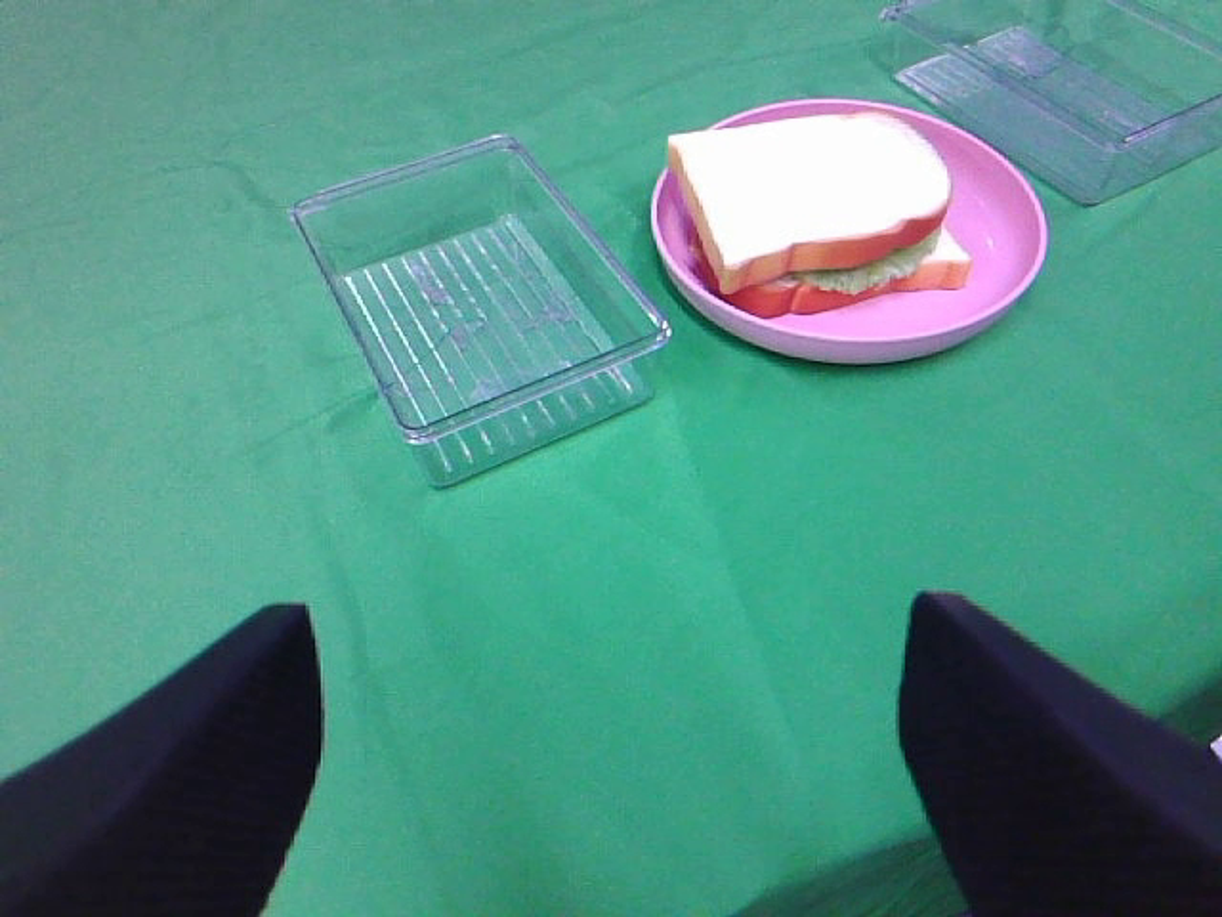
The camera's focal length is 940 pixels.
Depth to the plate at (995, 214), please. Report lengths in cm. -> 54 cm
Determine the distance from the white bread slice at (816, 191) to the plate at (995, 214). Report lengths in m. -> 0.12 m
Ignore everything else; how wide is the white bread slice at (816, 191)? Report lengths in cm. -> 14 cm
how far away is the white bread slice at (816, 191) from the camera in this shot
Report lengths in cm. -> 49 cm
